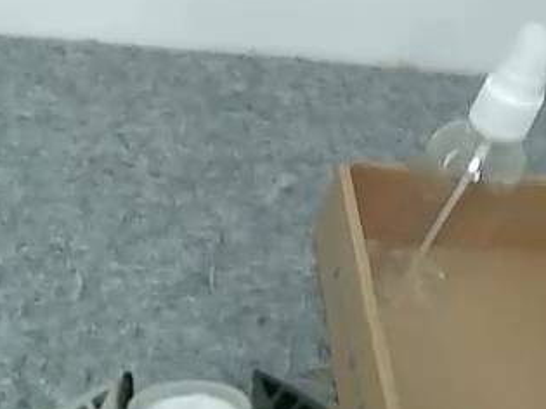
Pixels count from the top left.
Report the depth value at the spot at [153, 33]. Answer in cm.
That's 57 cm.

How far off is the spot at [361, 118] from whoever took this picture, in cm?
I'd estimate 52 cm.

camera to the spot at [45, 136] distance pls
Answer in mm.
It's roughly 450 mm from the lens.

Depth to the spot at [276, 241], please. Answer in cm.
Roughly 43 cm from the viewpoint.

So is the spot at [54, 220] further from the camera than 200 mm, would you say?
Yep.

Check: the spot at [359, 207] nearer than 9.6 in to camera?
Nope.

